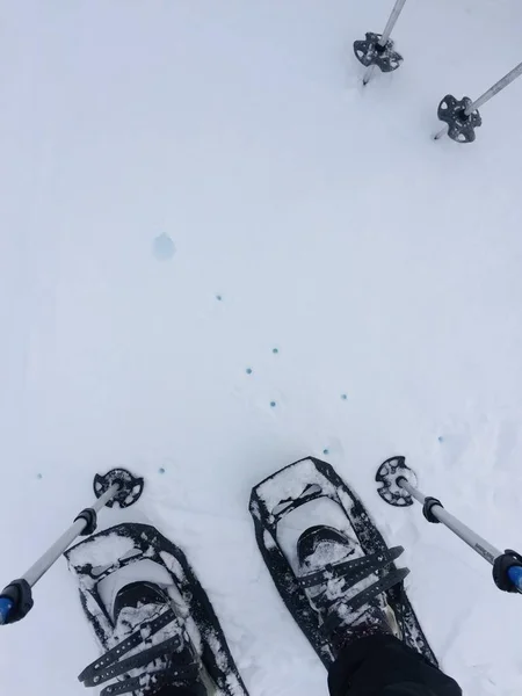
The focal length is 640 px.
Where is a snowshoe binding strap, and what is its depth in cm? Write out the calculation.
Pixel: (129, 644)
Endpoints: (81, 681), (180, 624)
Size in pixels = sqrt((180 - 81)^2 + (681 - 624)^2) = 114 px
Physical size: about 18.1 cm
Depth = focal length * physical size / size in pixels = 640 * 18.1 / 114 = 101.6 cm
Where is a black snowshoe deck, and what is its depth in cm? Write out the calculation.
Pixel: (365, 531)
Endpoints: (273, 476), (433, 664)
Size in pixels = sqrt((433 - 273)^2 + (664 - 476)^2) = 247 px
Physical size: about 45.5 cm
Depth = focal length * physical size / size in pixels = 640 * 45.5 / 247 = 117.9 cm
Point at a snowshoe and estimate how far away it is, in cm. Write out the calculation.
Pixel: (333, 564)
Endpoints: (275, 473), (433, 664)
Size in pixels = sqrt((433 - 275)^2 + (664 - 473)^2) = 248 px
Physical size: about 44.6 cm
Depth = focal length * physical size / size in pixels = 640 * 44.6 / 248 = 115.1 cm
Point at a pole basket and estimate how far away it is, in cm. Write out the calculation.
Pixel: (377, 52)
Endpoints: (354, 42), (400, 63)
Size in pixels = sqrt((400 - 354)^2 + (63 - 42)^2) = 51 px
Physical size: about 10.4 cm
Depth = focal length * physical size / size in pixels = 640 * 10.4 / 51 = 130.5 cm
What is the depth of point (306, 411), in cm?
124.9
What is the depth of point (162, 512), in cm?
121.7
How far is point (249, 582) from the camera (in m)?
1.21
